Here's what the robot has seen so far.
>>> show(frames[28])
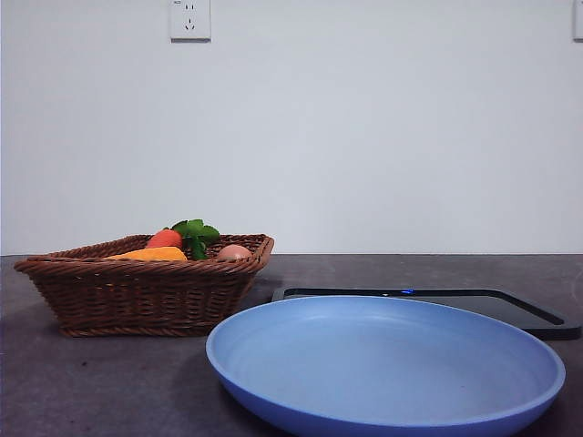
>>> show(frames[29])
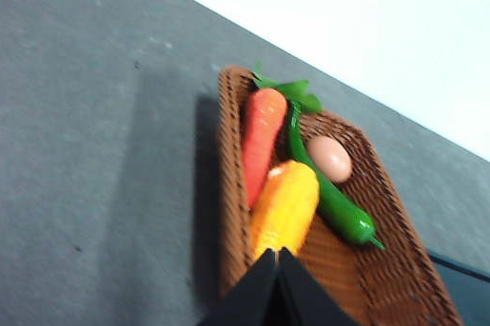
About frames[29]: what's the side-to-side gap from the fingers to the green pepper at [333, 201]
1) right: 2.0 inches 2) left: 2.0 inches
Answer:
1
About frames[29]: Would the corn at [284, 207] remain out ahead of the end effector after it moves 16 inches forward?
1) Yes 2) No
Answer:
2
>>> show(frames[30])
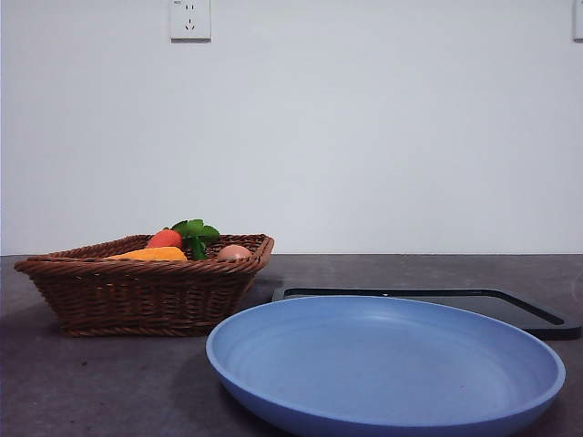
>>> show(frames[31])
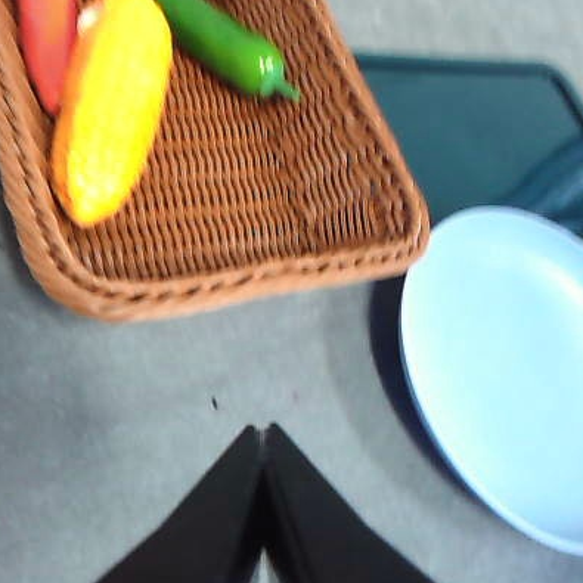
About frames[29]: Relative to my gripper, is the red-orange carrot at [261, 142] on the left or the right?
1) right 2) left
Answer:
2
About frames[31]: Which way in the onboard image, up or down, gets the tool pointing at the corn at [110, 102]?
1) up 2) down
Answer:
1
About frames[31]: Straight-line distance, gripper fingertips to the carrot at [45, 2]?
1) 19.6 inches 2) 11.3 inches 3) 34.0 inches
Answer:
2
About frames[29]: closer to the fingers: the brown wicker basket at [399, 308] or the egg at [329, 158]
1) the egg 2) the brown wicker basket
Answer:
2
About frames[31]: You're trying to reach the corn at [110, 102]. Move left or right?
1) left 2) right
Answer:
1
